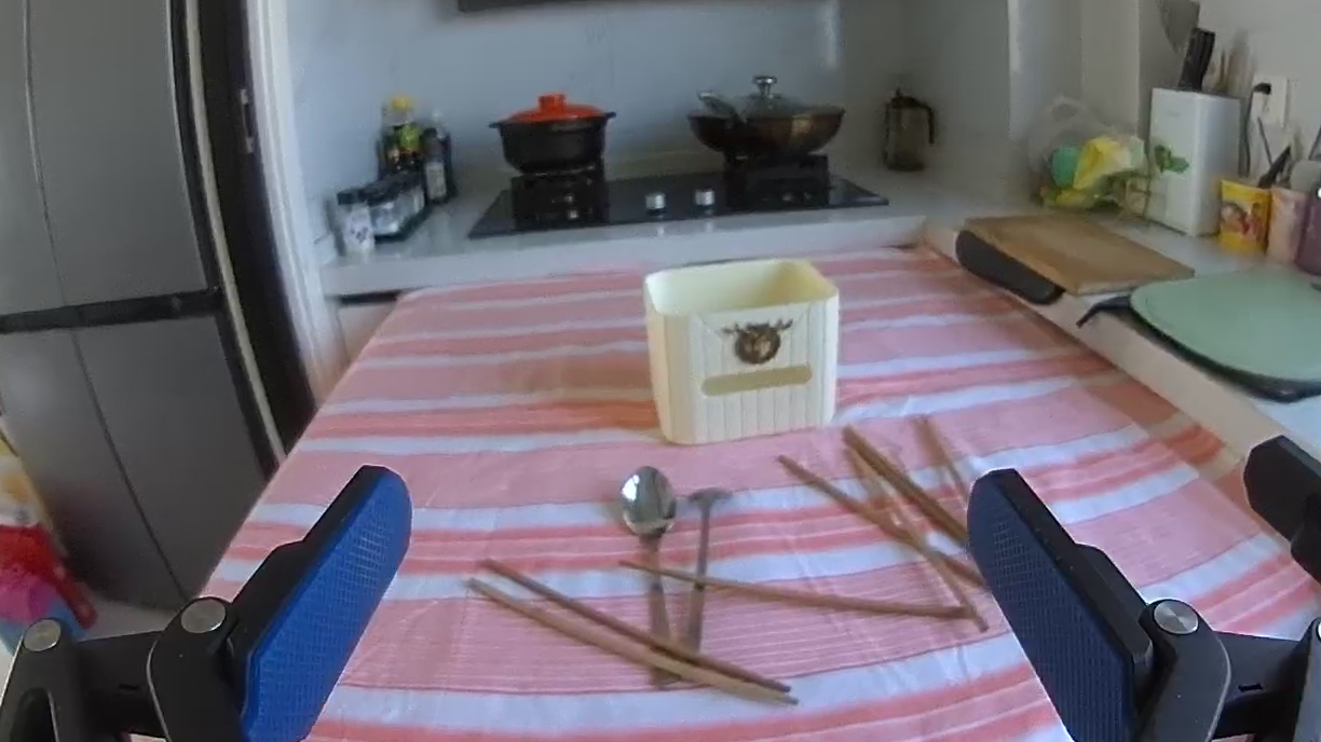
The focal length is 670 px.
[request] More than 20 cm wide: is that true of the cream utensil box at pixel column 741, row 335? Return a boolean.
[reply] false
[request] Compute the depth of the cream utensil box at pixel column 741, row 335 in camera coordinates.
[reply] 54.9 cm
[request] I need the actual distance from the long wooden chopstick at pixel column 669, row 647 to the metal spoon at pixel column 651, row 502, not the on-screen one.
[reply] 13.8 cm
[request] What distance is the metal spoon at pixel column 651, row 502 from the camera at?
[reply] 48.3 cm
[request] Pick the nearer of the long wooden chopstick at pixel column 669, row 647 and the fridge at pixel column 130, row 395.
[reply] the long wooden chopstick
